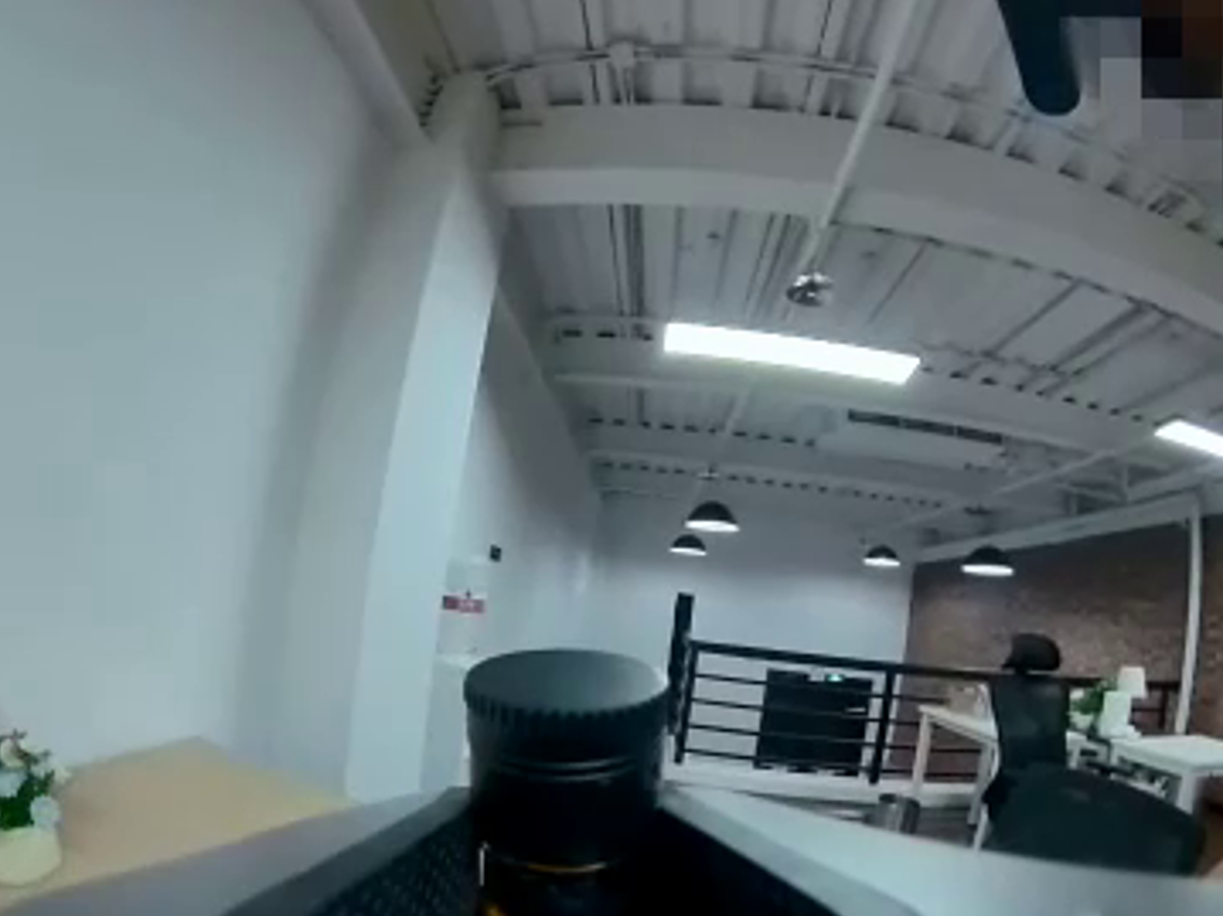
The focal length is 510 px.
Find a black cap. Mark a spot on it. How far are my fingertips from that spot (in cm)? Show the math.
Where the fingertips would meet: at (573, 758), depth ≈ 11.0 cm
Black cap: at (563, 727), depth ≈ 8.6 cm
Forward = object depth - fingertip depth = 8.6 - 11.0 = -2.4 cm
Right of the fingertips ≈ -0.4 cm
Down from the fingertips ≈ -1.8 cm
Total distance = sqrt(forward^2 + right^2 + down^2) = sqrt((-2.4)^2 + (-0.4)^2 + (-1.8)^2) = 3.0 cm
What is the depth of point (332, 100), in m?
1.097
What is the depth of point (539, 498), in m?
3.679
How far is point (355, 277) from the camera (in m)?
1.373
